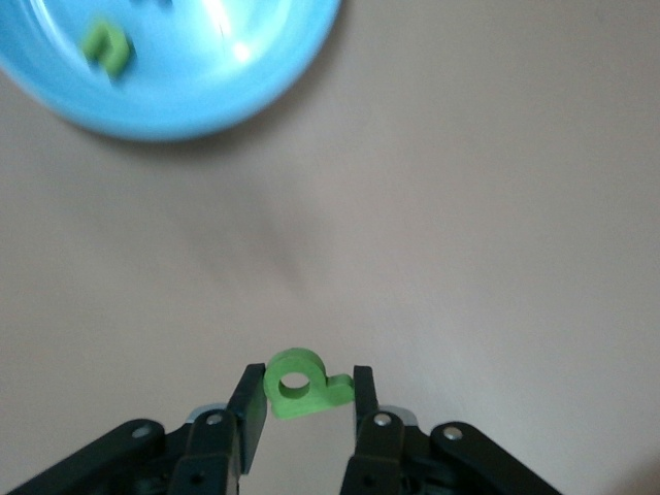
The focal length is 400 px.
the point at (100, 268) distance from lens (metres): 0.236
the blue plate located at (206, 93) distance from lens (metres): 0.219
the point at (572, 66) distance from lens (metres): 0.239
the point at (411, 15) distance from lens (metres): 0.231
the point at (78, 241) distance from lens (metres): 0.234
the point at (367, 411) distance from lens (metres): 0.125
